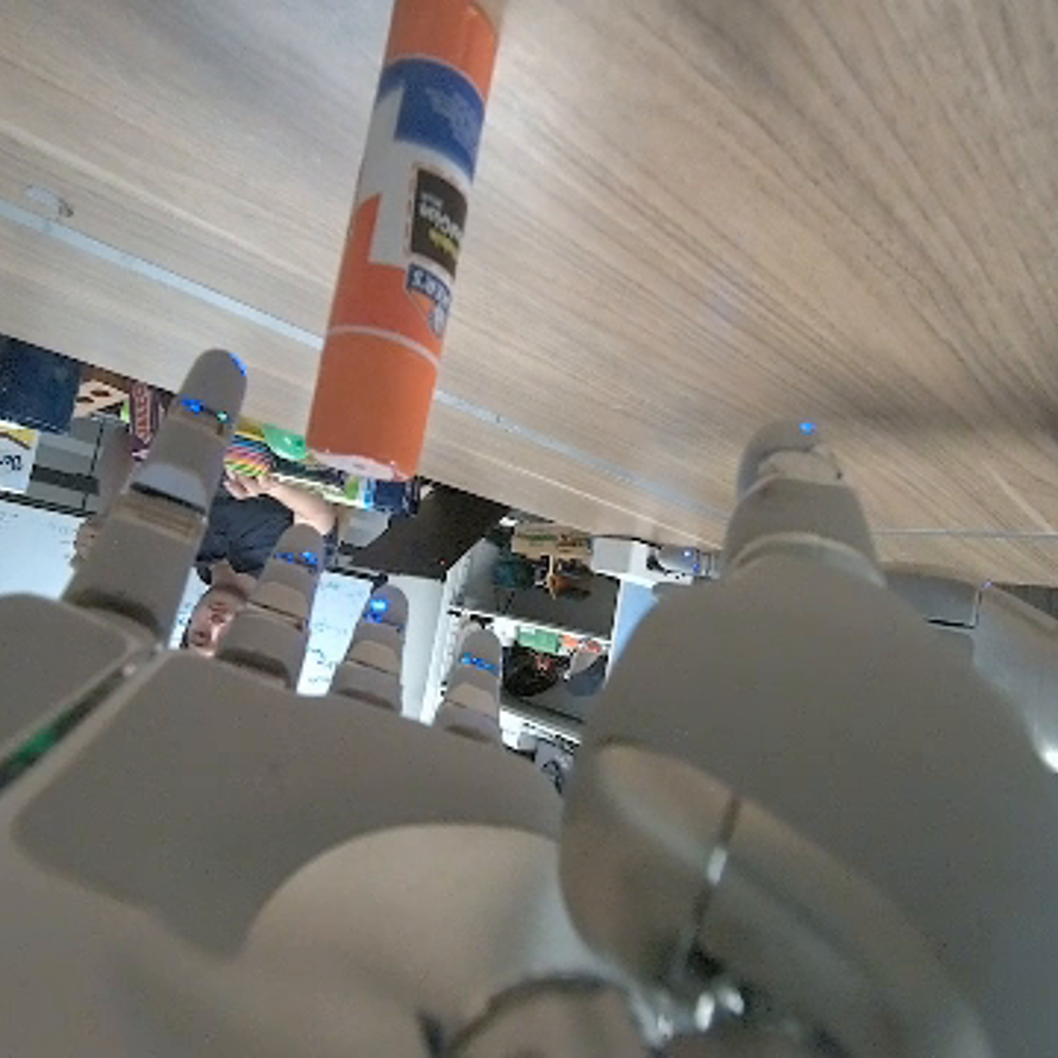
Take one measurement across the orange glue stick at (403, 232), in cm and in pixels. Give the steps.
Physical size ≈ 2.5 cm
Edges: (351, 223), (461, 244)
Apparent size = √((461 - 351)² + (244 - 223)²) = 112 px
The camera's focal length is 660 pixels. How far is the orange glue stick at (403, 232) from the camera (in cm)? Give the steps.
Depth = focal length × physical size / apparent size = 660 × 2.5 / 112 = 14.7 cm
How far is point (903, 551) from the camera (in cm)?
60.7
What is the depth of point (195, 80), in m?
0.200
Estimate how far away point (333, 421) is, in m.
0.146
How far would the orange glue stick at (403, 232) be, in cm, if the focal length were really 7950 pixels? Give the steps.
Depth = focal length × physical size / apparent size = 7950 × 2.5 / 112 = 177.5 cm
